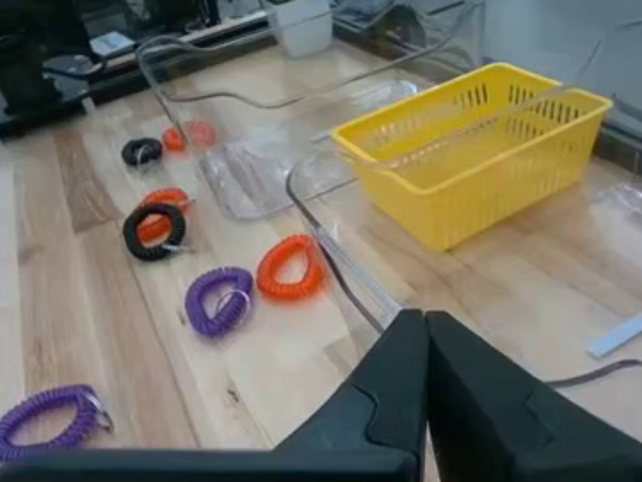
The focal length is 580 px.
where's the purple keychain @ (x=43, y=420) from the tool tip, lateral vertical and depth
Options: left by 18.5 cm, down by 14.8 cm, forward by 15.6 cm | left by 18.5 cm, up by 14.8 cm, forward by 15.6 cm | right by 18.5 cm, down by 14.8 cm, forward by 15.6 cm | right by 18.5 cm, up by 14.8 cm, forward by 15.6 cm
left by 18.5 cm, down by 14.8 cm, forward by 15.6 cm
